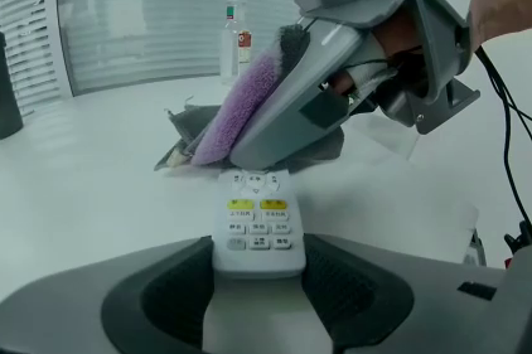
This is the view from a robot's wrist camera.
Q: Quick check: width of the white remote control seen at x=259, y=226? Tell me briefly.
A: Roughly 1.4 inches.
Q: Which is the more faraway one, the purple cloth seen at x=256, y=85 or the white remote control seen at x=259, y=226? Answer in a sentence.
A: The purple cloth is the farther one.
